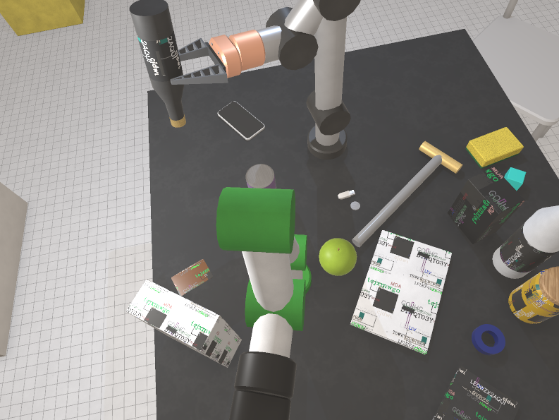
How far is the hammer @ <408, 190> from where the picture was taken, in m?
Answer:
Around 0.960 m.
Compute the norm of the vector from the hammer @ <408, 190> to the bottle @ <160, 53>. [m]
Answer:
Just about 0.629 m.
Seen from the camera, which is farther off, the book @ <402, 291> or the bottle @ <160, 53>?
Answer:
I think the book.
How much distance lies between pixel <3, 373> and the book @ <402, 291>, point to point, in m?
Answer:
Approximately 1.609 m.
